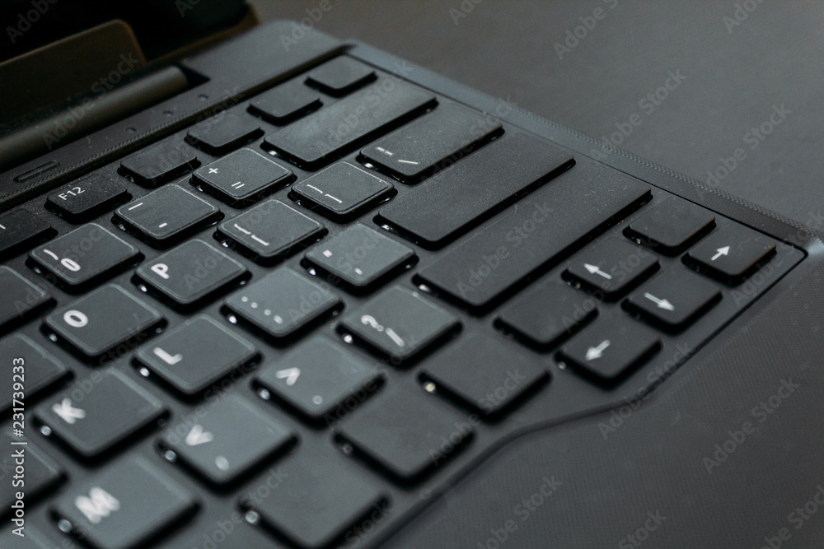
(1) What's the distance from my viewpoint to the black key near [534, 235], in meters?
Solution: 0.234 meters.
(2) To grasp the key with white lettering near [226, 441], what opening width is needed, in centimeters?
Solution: 1.3 centimeters.
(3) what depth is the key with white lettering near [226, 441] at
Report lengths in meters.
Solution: 0.200 meters.
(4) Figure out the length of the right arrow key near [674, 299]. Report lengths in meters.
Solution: 0.016 meters.
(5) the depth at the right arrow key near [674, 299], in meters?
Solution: 0.221 meters.
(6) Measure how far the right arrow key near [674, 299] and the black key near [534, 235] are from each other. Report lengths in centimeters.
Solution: 2.8 centimeters.
